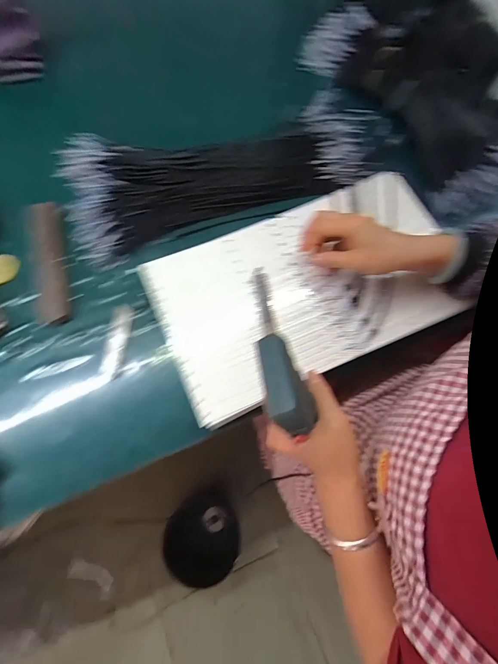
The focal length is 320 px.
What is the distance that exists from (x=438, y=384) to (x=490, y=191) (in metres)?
0.385

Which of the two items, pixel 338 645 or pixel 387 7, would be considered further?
pixel 338 645

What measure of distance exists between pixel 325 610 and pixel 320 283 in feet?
3.745

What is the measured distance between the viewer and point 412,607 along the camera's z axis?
0.220 metres

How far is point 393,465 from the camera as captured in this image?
28.3 cm

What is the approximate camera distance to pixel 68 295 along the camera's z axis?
0.467 meters

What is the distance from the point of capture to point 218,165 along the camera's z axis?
0.503 m

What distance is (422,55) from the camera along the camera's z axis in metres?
0.559

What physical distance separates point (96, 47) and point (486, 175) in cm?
76.4

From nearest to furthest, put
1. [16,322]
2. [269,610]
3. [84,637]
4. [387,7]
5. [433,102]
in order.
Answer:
[16,322] < [433,102] < [387,7] < [84,637] < [269,610]

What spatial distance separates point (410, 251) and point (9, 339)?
0.537 meters

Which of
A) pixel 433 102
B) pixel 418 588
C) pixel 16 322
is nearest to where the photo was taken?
pixel 418 588

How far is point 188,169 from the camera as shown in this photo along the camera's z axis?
19.24 inches

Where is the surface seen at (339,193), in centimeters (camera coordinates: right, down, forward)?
(14.1, -21.6, 49.8)

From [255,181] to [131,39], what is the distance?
399 mm

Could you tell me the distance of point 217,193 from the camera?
0.504m

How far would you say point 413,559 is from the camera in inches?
9.23

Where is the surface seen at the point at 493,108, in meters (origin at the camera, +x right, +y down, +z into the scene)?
(0.420, -0.385, 0.549)

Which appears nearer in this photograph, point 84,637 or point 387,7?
point 387,7

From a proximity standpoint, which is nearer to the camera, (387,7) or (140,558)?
(387,7)

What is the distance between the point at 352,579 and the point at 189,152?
1.985 feet

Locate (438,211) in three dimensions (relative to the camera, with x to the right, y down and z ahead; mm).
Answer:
(308, -196, 520)

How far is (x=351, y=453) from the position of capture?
305mm
